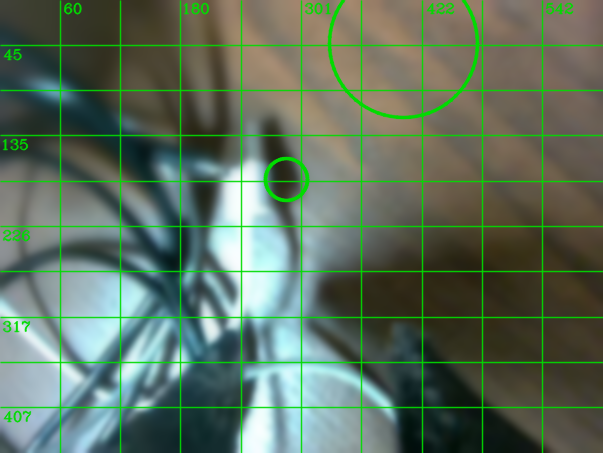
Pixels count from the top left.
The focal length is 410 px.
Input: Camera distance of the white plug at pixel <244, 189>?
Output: I'd estimate 0.115 meters.
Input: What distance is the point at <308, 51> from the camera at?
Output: Looks like 0.116 meters.
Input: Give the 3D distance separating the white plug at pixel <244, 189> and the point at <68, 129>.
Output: They're about 0.069 meters apart.
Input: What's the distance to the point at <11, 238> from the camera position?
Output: I'd estimate 0.145 meters.
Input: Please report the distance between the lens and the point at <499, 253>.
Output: 0.107 meters, roughly.
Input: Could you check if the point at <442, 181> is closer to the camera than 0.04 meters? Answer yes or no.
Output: no
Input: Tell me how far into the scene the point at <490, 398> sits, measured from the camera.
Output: 0.110 meters from the camera.
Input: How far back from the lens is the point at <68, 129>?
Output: Around 0.136 meters.
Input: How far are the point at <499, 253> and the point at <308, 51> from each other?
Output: That's roughly 0.077 meters.
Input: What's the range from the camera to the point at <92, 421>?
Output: About 0.137 meters from the camera.
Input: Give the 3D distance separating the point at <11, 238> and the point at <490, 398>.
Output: 0.163 meters or so.
